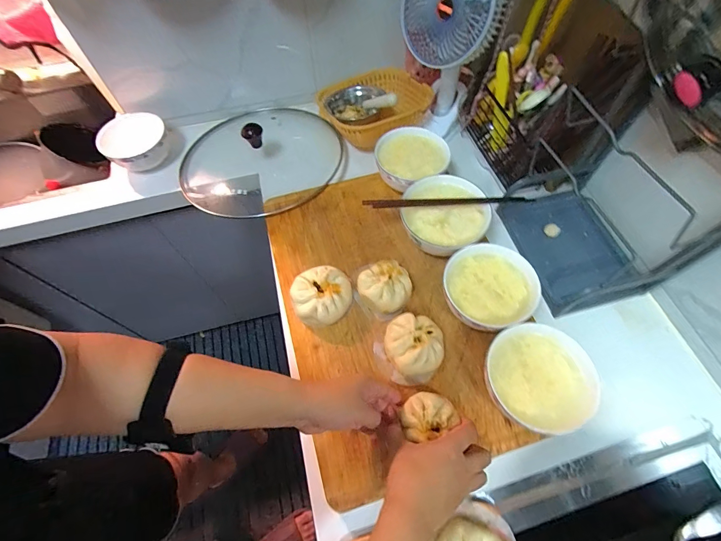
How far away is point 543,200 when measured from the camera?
64.3 centimetres

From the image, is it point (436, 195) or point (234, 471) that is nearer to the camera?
point (436, 195)

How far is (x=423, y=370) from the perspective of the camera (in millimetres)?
459

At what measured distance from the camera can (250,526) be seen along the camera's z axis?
1096 mm

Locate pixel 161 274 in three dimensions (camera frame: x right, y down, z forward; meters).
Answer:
(-0.515, 0.011, 0.909)

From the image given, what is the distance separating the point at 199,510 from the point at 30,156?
3.715 feet

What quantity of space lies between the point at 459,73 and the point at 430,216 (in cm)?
32.7

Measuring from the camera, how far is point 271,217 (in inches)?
24.20

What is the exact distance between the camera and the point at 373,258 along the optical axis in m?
0.588

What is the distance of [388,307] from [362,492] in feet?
0.759

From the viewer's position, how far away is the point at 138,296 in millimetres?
930

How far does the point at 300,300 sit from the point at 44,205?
602 millimetres

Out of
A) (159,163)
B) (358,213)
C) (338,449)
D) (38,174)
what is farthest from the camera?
(38,174)

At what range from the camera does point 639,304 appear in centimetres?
55.7

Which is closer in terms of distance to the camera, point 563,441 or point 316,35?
point 563,441

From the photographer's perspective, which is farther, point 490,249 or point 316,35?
point 316,35

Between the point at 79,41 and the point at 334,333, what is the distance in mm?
675

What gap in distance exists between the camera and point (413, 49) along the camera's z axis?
62.7cm

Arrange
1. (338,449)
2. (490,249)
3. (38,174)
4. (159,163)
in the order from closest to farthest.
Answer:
(338,449) → (490,249) → (159,163) → (38,174)

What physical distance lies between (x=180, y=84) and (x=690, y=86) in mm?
792

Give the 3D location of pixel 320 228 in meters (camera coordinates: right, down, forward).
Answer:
(-0.070, -0.073, 0.609)

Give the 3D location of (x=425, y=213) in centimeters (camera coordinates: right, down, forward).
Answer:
(9.9, -8.8, 53.9)

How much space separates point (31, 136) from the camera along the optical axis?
925 mm
